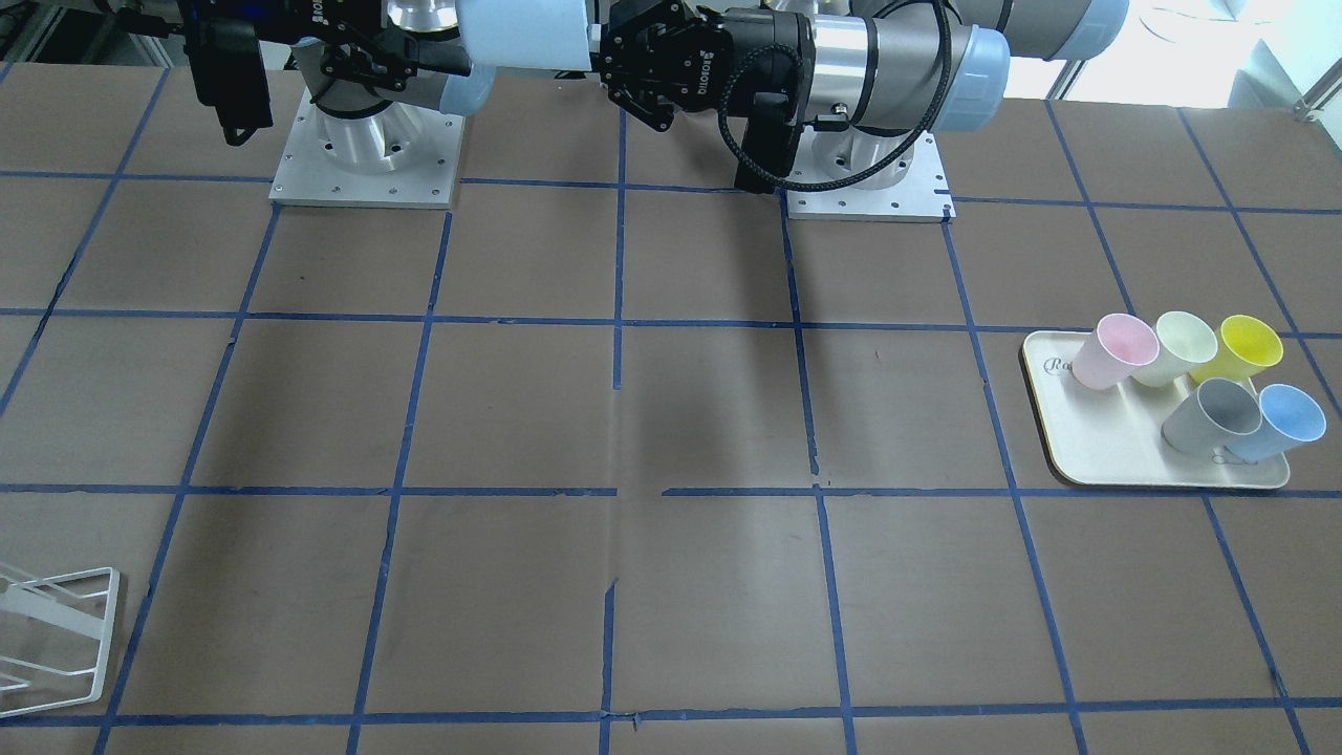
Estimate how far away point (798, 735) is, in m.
0.73
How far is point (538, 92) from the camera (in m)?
1.18
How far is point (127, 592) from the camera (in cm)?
77.1
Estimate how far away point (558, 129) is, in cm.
114.6
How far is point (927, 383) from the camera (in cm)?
94.6
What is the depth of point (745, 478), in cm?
86.7
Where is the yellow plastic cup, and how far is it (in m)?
(1243, 346), 0.931 m
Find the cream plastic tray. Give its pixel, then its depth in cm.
(1116, 435), 91.4 cm
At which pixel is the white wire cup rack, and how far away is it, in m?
(53, 633), 0.733 m
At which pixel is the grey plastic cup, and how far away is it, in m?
(1219, 413), 0.888 m
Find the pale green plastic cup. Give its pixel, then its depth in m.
(1185, 339), 0.932 m
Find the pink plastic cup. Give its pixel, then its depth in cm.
(1119, 343), 93.6 cm
